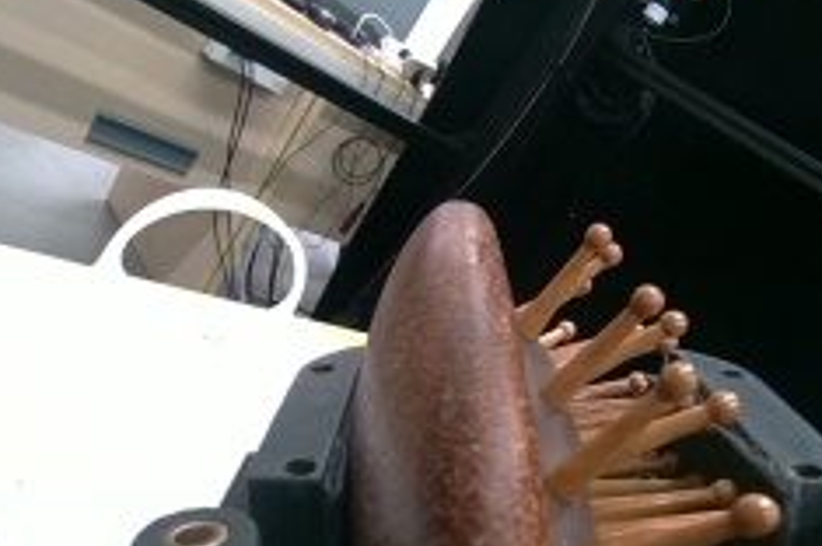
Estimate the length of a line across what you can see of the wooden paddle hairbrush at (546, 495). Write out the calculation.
True size: about 4.3 cm
Opposite edges: (355, 495), (760, 495)
Size in the image = 760 - 355 = 405 px
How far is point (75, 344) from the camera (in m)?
0.41
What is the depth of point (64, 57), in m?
1.30
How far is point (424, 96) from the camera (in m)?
1.74
